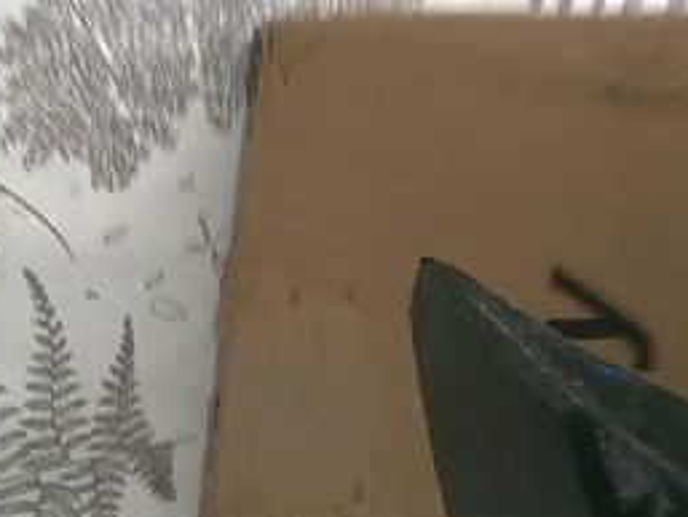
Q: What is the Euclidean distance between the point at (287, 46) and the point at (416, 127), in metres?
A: roughly 0.052 m
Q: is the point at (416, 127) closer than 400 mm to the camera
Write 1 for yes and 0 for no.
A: 1
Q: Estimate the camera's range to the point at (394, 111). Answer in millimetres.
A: I'd say 209 mm.
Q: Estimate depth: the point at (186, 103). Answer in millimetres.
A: Around 243 mm.
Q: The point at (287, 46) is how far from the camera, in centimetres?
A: That's 24.1 cm.
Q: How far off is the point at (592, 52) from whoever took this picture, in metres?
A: I'd estimate 0.172 m.
